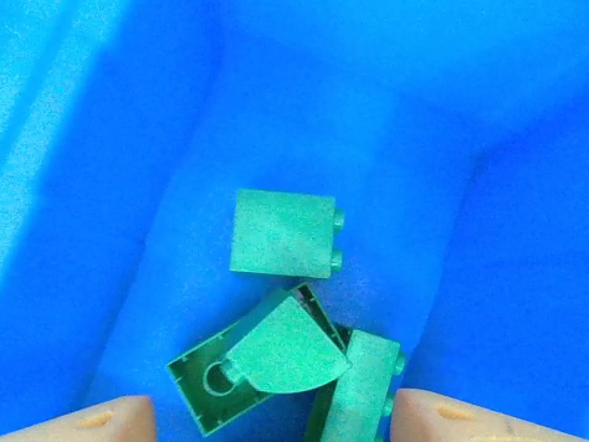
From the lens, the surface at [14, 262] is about one hundred four millimetres away.
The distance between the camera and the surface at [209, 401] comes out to one hundred eighty-four millimetres.
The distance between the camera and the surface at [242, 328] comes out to one hundred seventy-one millimetres.
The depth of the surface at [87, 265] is one hundred forty-nine millimetres.
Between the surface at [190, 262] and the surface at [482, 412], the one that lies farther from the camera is the surface at [190, 262].
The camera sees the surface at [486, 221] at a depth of one hundred ninety-seven millimetres.
